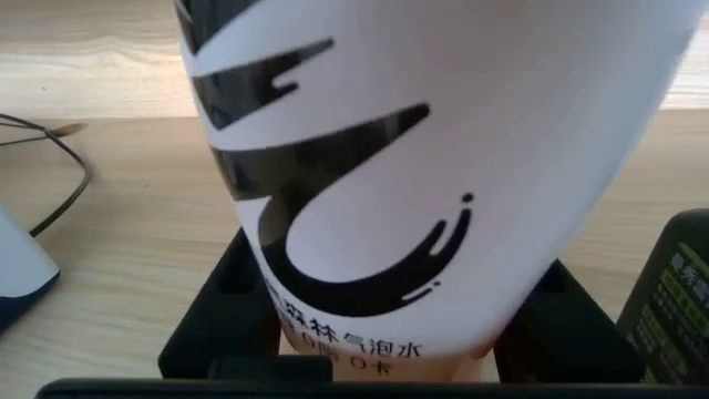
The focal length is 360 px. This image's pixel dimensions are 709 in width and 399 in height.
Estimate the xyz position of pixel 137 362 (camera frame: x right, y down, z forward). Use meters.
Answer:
(-0.108, 0.082, 0.182)

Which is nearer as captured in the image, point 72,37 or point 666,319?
point 666,319

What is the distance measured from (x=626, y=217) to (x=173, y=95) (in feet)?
1.60

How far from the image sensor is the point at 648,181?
0.26m

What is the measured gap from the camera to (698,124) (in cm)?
31.7

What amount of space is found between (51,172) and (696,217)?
49.6cm

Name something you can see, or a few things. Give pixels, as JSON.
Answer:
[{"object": "label", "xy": [410, 166]}]

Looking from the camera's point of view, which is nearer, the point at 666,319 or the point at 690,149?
the point at 666,319

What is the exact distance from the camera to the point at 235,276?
8.7 cm

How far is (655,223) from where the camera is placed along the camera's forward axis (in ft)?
0.75

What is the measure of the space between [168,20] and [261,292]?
1.411 ft

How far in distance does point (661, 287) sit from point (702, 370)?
2.0cm

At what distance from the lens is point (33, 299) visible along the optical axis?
220mm

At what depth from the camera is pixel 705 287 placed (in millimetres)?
77

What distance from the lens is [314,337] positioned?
0.248 feet

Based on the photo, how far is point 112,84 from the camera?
18.52 inches

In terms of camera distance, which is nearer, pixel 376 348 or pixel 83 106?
pixel 376 348

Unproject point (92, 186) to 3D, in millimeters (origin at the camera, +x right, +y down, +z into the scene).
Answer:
(-247, -13, 343)
